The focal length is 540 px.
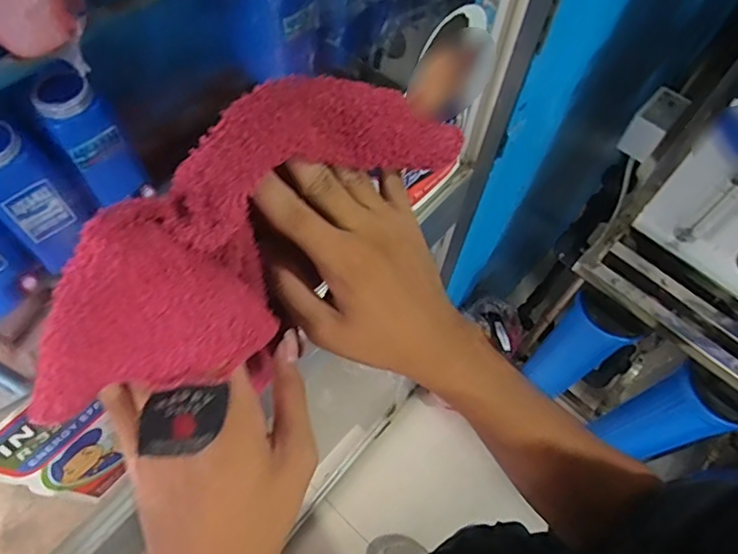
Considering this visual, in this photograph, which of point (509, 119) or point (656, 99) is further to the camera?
point (656, 99)

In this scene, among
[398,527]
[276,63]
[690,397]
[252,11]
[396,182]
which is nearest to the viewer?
[396,182]

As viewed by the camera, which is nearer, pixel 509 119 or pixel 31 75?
pixel 509 119

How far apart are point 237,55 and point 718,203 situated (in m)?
1.297

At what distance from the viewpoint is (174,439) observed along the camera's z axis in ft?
0.718

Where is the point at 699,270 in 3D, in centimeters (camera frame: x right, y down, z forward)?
(50.7, -1.1, 84.0)

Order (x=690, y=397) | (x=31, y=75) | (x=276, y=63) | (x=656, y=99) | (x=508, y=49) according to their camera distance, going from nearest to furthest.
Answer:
(x=508, y=49)
(x=656, y=99)
(x=690, y=397)
(x=31, y=75)
(x=276, y=63)

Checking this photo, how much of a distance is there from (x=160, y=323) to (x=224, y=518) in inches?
3.60

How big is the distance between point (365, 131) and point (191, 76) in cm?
147.9

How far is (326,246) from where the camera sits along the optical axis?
0.275 metres

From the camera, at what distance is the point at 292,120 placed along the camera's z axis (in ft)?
0.746

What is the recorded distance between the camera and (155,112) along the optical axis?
5.156 ft

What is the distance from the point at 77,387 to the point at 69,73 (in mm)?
1127

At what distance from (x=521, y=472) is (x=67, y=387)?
11.09 inches

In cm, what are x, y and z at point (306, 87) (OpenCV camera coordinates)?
(-2.8, -8.3, 23.9)

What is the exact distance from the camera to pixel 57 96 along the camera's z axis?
1138mm

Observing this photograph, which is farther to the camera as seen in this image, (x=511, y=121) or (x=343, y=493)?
(x=343, y=493)

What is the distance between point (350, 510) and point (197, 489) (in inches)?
45.83

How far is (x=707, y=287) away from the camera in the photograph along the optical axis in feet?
2.790

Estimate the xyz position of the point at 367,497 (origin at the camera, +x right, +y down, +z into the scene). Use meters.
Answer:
(-0.004, 0.531, 1.308)

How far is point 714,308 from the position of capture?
828 millimetres

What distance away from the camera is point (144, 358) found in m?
0.229

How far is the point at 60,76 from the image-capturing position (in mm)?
1116
